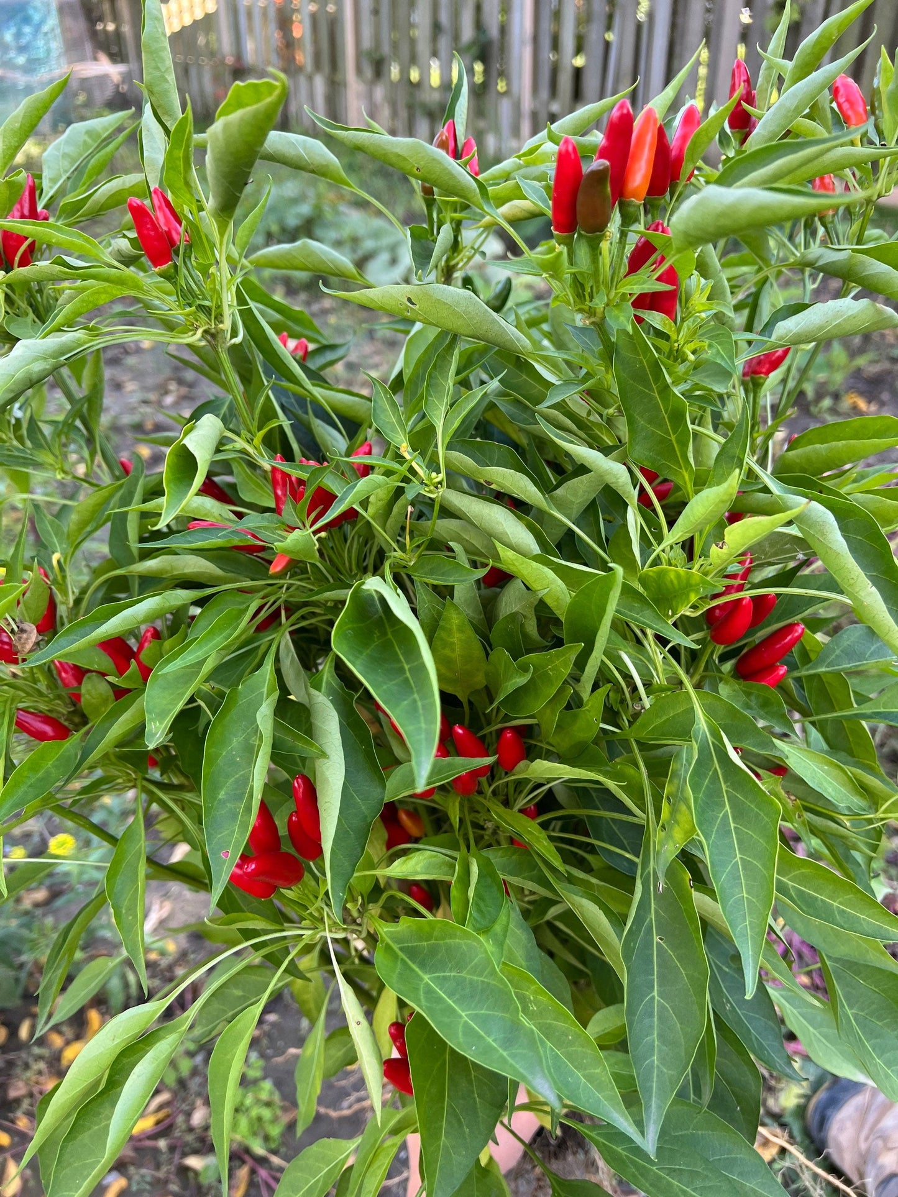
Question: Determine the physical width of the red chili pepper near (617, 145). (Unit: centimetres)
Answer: 0.9 centimetres

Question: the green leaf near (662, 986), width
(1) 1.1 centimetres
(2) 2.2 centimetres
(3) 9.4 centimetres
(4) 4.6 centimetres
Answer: (2)

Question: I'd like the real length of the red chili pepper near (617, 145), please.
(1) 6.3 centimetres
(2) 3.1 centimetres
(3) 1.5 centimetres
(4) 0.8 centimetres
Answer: (2)

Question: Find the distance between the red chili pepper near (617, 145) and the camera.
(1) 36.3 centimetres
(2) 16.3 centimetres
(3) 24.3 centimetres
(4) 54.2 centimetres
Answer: (1)

